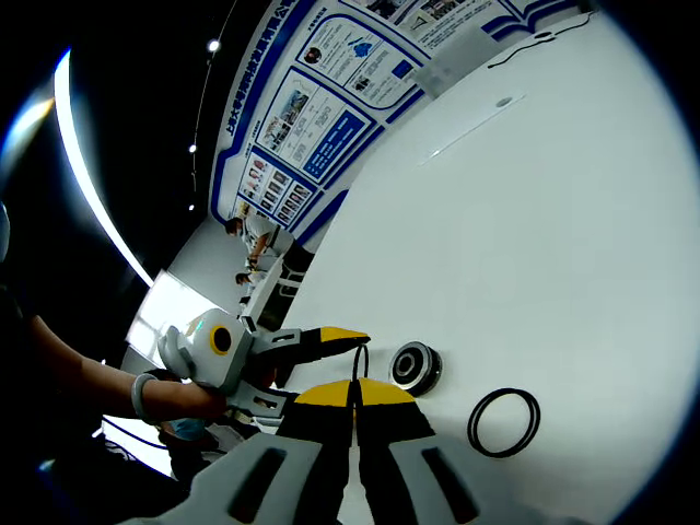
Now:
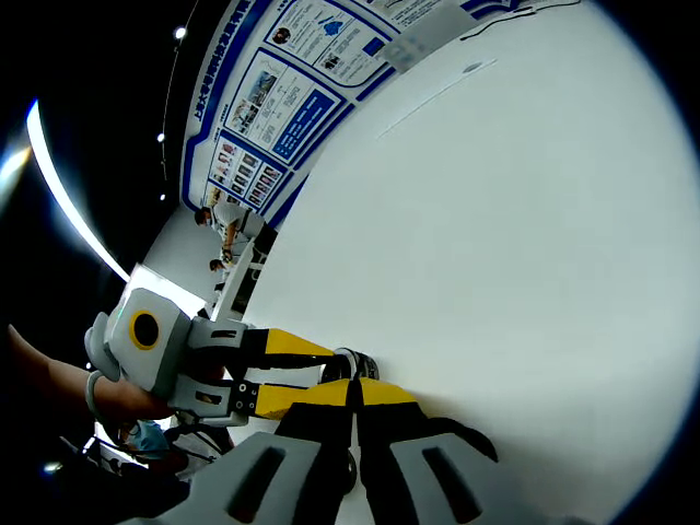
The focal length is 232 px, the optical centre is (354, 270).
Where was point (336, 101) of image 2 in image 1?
[366, 122]
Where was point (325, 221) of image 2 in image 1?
[374, 241]
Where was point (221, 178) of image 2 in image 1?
[251, 194]
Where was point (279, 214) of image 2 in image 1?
[307, 233]
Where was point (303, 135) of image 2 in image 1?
[334, 155]
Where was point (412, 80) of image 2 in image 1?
[446, 109]
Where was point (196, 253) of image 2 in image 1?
[221, 265]
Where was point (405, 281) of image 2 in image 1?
[461, 291]
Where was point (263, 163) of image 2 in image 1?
[293, 181]
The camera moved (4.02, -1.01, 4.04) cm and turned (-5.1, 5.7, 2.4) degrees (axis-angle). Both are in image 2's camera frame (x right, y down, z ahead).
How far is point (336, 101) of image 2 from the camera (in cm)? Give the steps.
Same point in image 1: (366, 122)
Lens distortion: too large to triangulate
Depth ≈ 176.2 cm
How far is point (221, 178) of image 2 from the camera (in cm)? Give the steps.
Same point in image 1: (251, 194)
Lens distortion: too large to triangulate
Depth ≈ 291.1 cm
